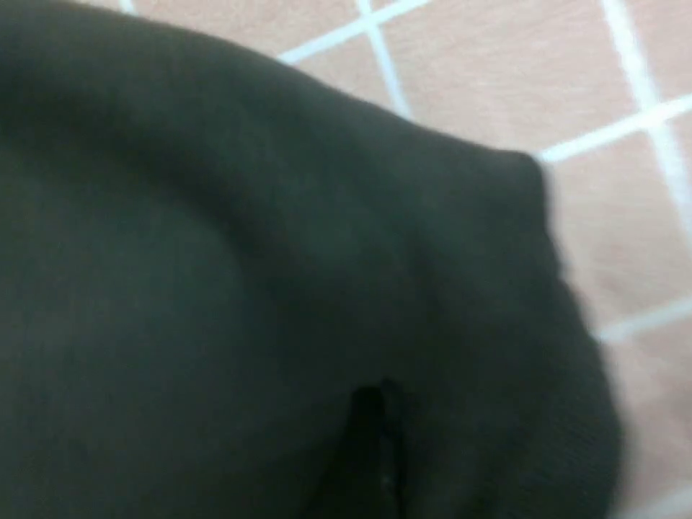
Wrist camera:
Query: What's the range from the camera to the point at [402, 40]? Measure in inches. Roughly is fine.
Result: 6 in
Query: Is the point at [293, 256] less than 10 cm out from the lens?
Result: No
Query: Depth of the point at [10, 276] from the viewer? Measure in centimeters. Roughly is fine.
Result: 15 cm
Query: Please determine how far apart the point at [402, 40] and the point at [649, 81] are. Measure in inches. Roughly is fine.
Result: 2 in
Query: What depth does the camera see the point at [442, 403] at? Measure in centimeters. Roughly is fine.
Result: 14 cm
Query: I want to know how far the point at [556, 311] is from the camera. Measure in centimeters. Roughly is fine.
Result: 14 cm
